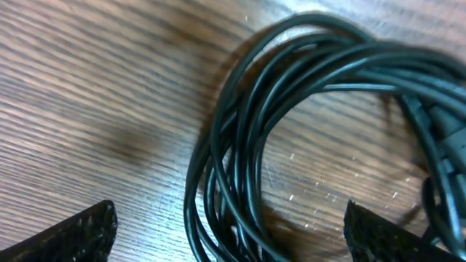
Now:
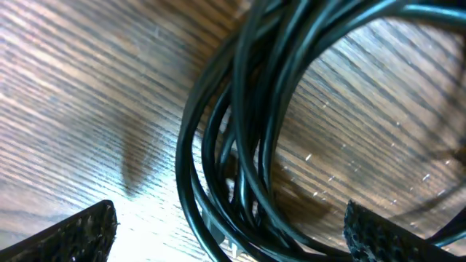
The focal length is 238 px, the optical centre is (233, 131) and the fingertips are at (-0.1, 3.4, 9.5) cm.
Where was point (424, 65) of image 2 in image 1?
[356, 113]
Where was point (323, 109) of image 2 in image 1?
[291, 160]
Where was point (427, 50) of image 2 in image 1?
[354, 103]
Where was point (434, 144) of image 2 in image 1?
[390, 168]
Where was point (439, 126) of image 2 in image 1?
[388, 154]
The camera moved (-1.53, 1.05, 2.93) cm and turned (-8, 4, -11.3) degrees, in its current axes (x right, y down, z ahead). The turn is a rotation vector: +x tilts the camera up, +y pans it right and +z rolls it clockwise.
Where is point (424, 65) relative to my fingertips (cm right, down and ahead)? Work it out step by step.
In image 1: (356, 113)
Lens distortion: small
Without the rotation = (356, 113) rotated by (8, -4, 11.3) degrees = (341, 103)
Parallax in x = 341 - 424 = -83 px
Pixels from centre = 341 - 233 = 108 px
Depth = (focal length * move right - pixels from centre * move ahead) / parallax = (238 * (-1.53) - 108 * 2.93) / (-83) = (-364.14 - 316.44) / (-83) = -680.58 / (-83) = 8.2 cm
Right of the camera = (x - centre x) * depth / focal length = (424 - 233) * 8.2 / 238 = 6.6 cm
Down from the camera = (y - centre y) * depth / focal length = (65 - 131) * 8.2 / 238 = -2.3 cm
From the fingertips = (right, down, depth) - fingertips = (6.6, -2.3, 8.2) - (-0.1, 3.4, 9.5) = (6.7, -5.7, -1.3) cm
Between the fingers? no
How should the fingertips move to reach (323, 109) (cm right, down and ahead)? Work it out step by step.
In image 1: (291, 160)
Lens distortion: small
Without the rotation = (291, 160) rotated by (8, -4, 11.3) degrees = (270, 136)
Parallax in x = 270 - 323 = -53 px
Pixels from centre = 270 - 233 = 37 px
Depth = (focal length * move right - pixels from centre * move ahead) / parallax = (238 * (-1.53) - 37 * 2.93) / (-53) = (-364.14 - 108.41) / (-53) = -472.55 / (-53) = 8.9 cm
Right of the camera = (x - centre x) * depth / focal length = (323 - 233) * 8.9 / 238 = 3.4 cm
Down from the camera = (y - centre y) * depth / focal length = (109 - 131) * 8.9 / 238 = -0.8 cm
From the fingertips = (right, down, depth) - fingertips = (3.4, -0.8, 8.9) - (-0.1, 3.4, 9.5) = (3.5, -4.2, -0.6) cm
Between the fingers? no
